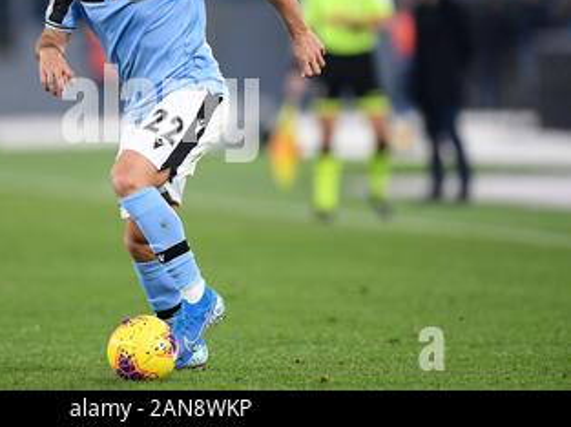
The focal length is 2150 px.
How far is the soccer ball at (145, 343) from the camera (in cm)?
942.2
